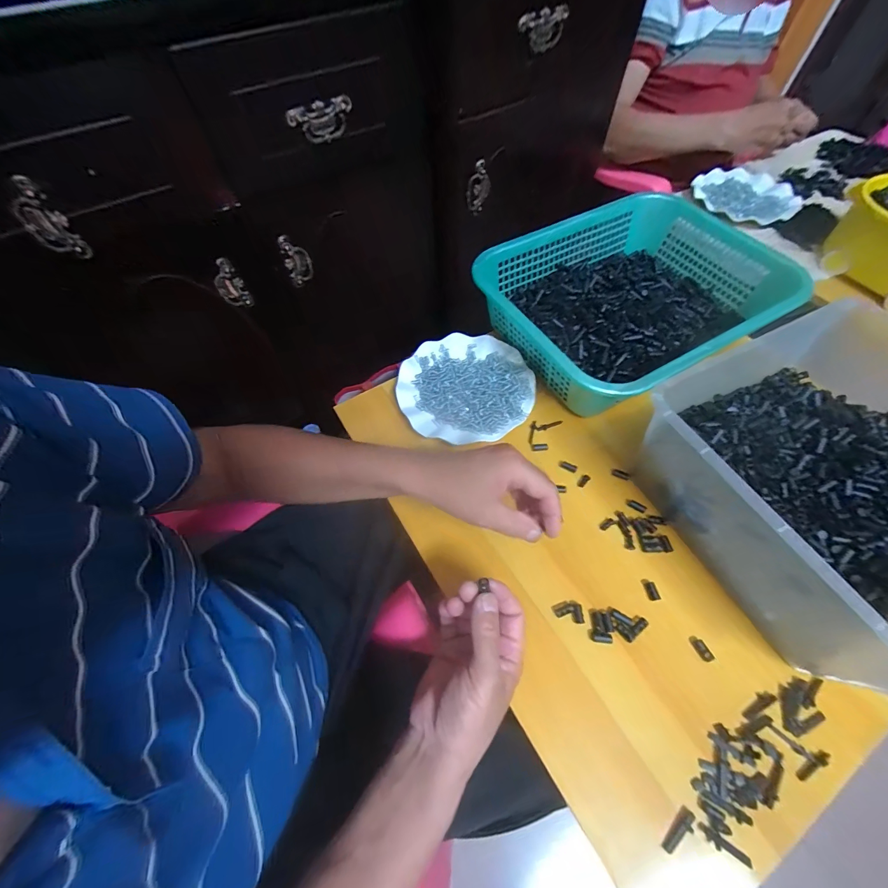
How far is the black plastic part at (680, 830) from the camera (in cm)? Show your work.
Opposite edges: (691, 811), (667, 853)
Real size ≈ 3.9 cm
Apparent size = √((691 - 667)² + (853 - 811)²) = 48 px
Focal length ≈ 370 px
Depth = focal length × real size / apparent size = 370 × 3.9 / 48 = 30.1 cm
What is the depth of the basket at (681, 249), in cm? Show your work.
Opposite edges: (540, 379), (793, 261)
Real size ≈ 40.5 cm
Apparent size = √((793 - 540)² + (379 - 261)²) = 279 px
Depth = focal length × real size / apparent size = 370 × 40.5 / 279 = 53.7 cm
